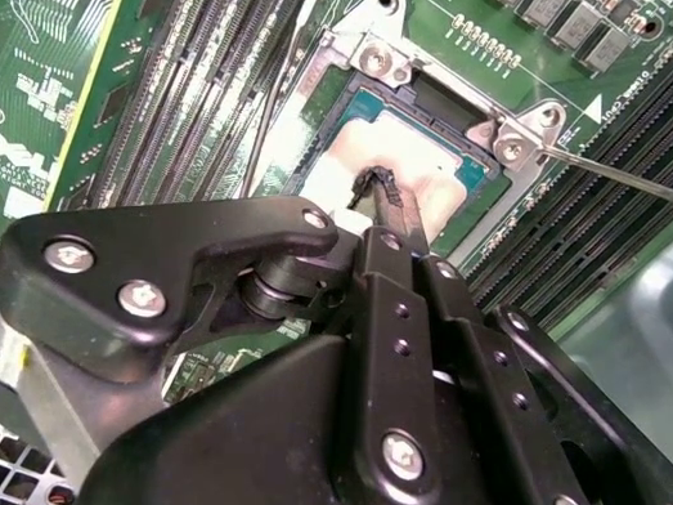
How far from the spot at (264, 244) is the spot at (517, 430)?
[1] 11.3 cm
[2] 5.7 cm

[2] 5.7 cm

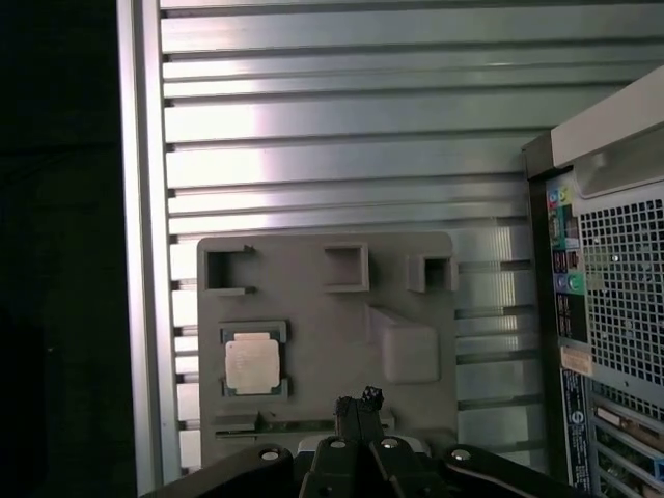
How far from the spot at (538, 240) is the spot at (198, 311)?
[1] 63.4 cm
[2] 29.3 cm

[2] 29.3 cm

